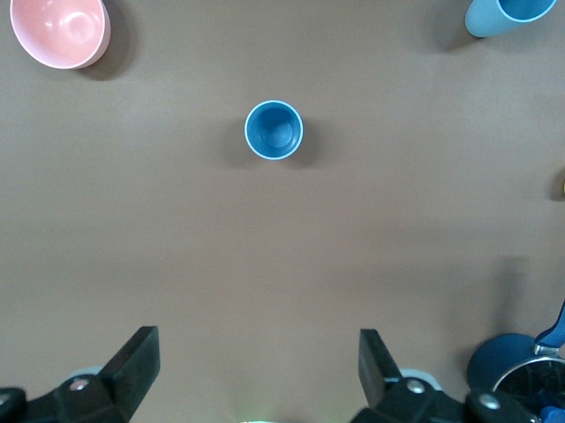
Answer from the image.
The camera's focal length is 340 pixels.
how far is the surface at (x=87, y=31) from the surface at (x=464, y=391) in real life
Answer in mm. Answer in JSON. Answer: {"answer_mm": 917}
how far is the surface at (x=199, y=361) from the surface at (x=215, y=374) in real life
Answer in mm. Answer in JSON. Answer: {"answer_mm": 41}
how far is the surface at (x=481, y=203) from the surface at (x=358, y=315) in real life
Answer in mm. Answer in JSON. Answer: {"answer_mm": 291}
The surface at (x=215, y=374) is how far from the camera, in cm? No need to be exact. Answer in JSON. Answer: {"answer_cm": 66}
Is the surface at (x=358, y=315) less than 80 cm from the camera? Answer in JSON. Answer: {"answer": true}
